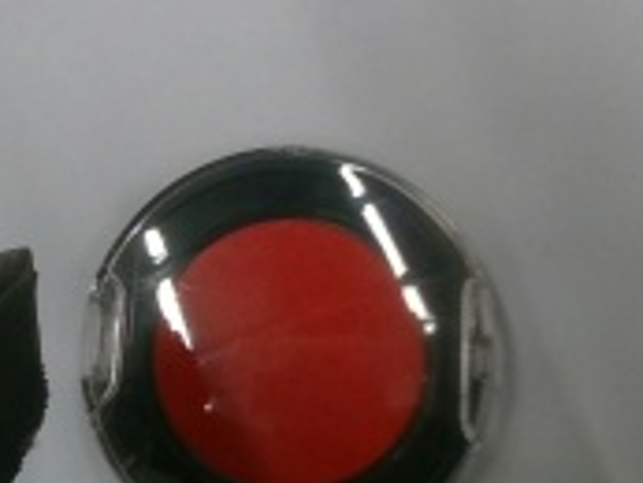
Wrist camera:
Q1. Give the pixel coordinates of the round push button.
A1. x=288, y=362

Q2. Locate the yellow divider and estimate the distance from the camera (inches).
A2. I can't see the yellow divider here.

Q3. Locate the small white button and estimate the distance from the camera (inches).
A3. I can't see the small white button here.

